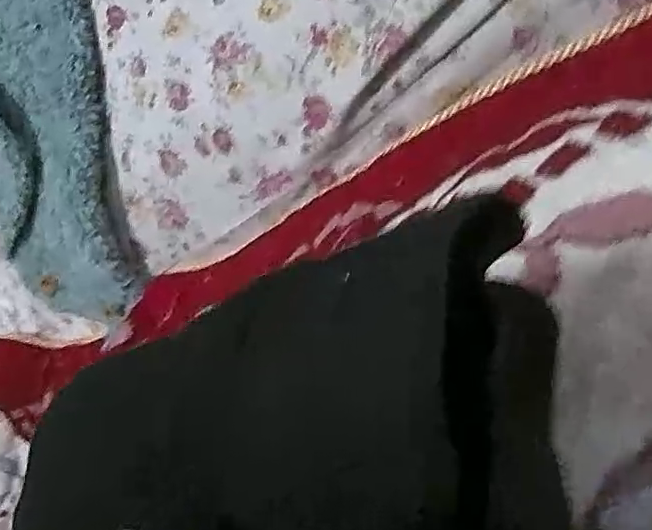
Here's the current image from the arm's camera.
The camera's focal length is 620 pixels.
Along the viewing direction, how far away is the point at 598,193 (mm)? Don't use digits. one hundred ninety-six millimetres
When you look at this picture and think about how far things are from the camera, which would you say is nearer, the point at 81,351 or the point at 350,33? the point at 350,33
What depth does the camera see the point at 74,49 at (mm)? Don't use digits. five hundred seventeen millimetres
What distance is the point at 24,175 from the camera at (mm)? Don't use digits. six hundred six millimetres
